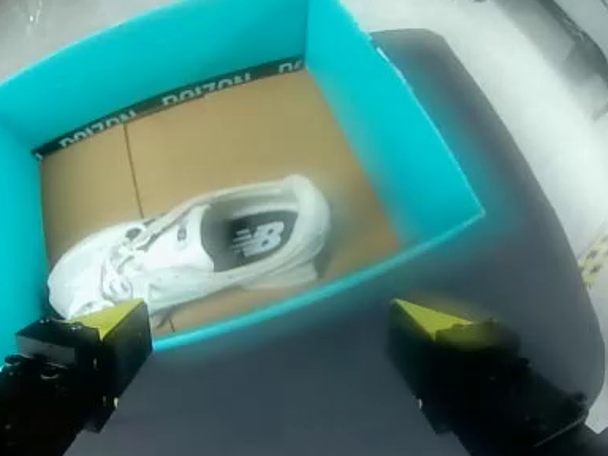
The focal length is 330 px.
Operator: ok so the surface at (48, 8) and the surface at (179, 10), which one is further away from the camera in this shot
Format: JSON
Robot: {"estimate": "surface at (48, 8)"}
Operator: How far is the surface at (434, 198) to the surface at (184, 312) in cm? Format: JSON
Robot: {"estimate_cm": 26.0}
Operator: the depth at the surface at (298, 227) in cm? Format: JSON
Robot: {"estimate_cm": 24.6}
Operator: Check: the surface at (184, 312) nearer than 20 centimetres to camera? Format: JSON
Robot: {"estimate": false}
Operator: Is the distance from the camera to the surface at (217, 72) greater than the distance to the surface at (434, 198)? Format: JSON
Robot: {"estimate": true}
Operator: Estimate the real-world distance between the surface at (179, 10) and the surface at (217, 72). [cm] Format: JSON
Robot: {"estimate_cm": 10.8}
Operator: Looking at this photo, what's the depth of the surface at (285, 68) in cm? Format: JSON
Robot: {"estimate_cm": 39.6}
